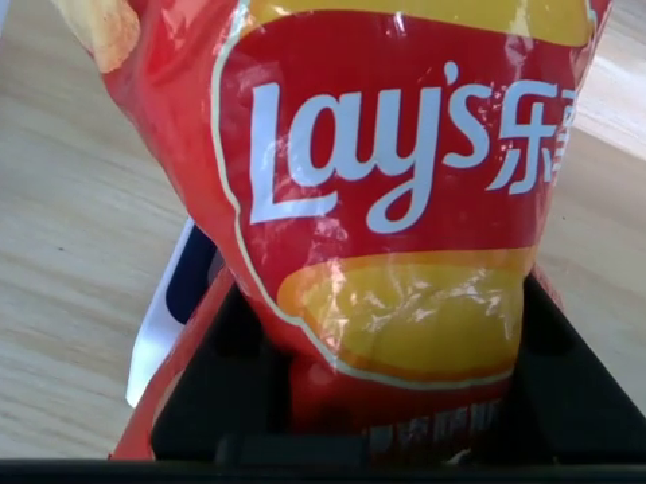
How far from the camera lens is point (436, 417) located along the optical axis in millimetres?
73

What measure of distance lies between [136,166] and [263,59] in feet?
0.66

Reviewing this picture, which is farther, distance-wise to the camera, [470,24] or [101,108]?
[101,108]

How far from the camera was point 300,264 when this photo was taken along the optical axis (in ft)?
0.23

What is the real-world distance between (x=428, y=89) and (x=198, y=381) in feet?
0.20

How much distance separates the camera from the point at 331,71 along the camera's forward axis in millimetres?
60

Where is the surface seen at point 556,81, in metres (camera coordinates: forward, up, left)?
(0.067, 0.026, -0.037)

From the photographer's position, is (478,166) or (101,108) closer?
(478,166)

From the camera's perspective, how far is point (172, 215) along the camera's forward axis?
0.23 m

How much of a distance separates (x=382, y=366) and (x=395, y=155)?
3.3cm

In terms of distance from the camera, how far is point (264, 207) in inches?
2.66

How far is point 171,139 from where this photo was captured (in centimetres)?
7.1

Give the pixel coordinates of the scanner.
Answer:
[166,330]

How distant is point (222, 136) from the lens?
0.215 ft

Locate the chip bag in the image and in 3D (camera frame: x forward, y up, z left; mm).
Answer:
(386, 188), at (65, 8, -10)

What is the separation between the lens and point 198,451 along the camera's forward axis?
0.212 ft

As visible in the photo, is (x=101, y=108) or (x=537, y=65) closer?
(x=537, y=65)

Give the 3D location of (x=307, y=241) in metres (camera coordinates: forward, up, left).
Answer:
(0.068, 0.000, 0.002)

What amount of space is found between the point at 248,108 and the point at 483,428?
6.7 cm
